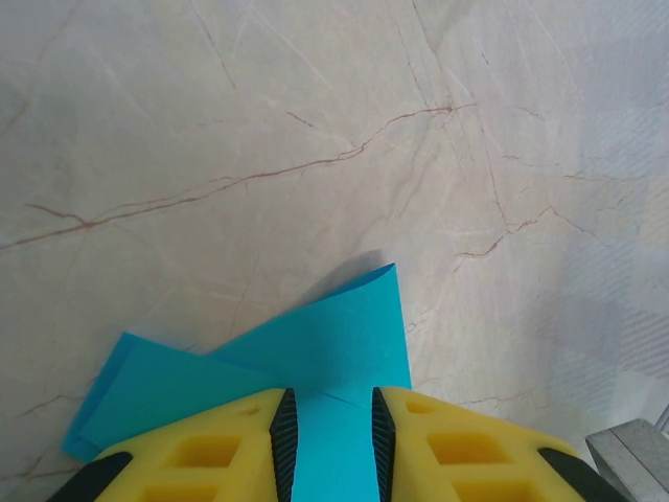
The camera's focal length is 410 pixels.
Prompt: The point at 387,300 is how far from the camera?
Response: About 10.8 cm.

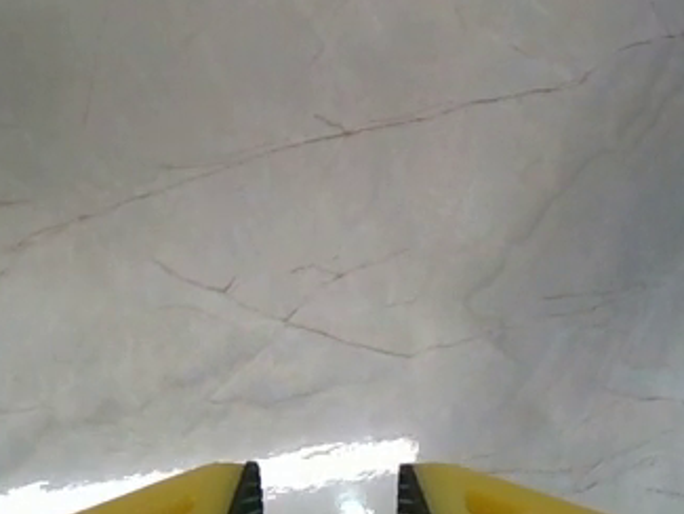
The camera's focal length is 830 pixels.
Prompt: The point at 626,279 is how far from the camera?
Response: About 20.3 cm.

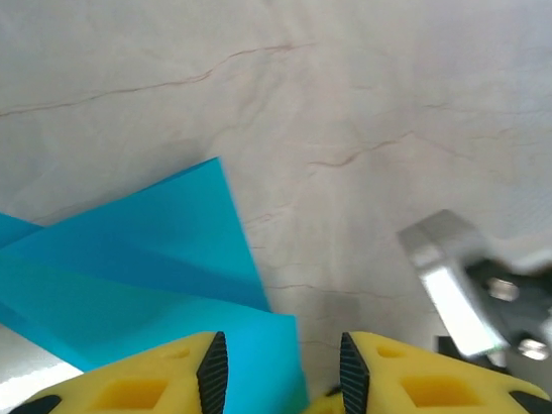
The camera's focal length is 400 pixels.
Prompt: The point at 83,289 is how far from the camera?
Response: About 11.3 cm.

